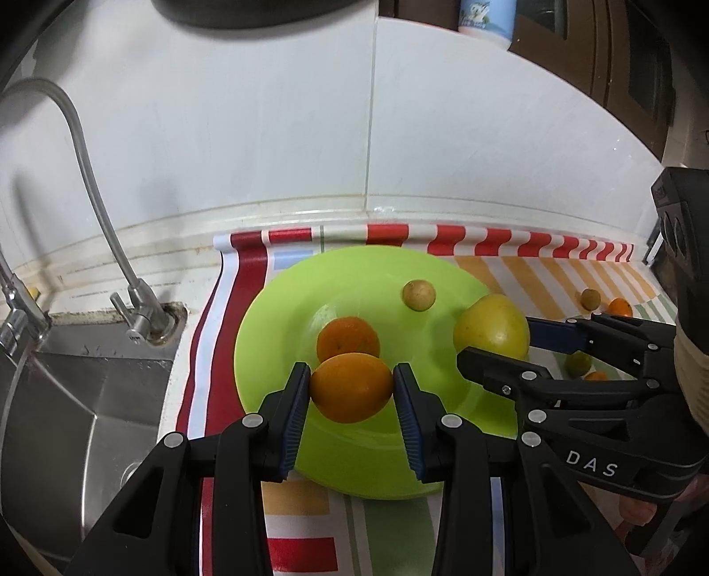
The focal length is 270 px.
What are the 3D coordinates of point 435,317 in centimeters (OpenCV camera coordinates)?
(7.2, 1.4, 22.3)

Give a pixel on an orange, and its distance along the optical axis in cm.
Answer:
(352, 387), 10.7 cm

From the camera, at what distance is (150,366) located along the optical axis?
199mm

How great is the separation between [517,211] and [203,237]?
374 mm

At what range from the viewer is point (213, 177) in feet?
0.73

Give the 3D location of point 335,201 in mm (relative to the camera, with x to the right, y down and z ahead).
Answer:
(-16, -101, 262)

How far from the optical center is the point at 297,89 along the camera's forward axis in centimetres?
17.7

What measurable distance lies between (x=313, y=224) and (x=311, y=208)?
20mm

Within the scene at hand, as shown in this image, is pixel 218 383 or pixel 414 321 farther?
pixel 414 321

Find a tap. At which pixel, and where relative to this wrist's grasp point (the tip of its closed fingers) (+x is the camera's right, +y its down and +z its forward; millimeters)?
[142,328], offset (-182, -11, 55)

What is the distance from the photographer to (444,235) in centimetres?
27.3

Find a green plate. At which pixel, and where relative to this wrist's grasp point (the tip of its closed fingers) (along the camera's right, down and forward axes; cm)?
(275, 337), offset (-5.5, -0.8, 6.3)

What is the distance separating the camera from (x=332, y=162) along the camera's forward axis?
23.4 centimetres

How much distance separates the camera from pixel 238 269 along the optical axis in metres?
0.27

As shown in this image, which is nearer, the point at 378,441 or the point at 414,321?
the point at 378,441

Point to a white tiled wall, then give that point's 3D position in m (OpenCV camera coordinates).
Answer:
(368, 133), at (0.016, -0.154, 0.216)

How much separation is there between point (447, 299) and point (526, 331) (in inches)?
3.86

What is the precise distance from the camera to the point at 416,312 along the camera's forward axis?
0.744 feet

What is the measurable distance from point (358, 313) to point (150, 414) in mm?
200

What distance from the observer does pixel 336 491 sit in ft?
0.39

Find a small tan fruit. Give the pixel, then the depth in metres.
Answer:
(418,295), 0.215 metres

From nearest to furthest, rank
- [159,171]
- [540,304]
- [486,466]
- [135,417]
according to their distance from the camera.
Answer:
1. [486,466]
2. [135,417]
3. [159,171]
4. [540,304]

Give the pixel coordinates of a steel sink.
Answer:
(75, 399)
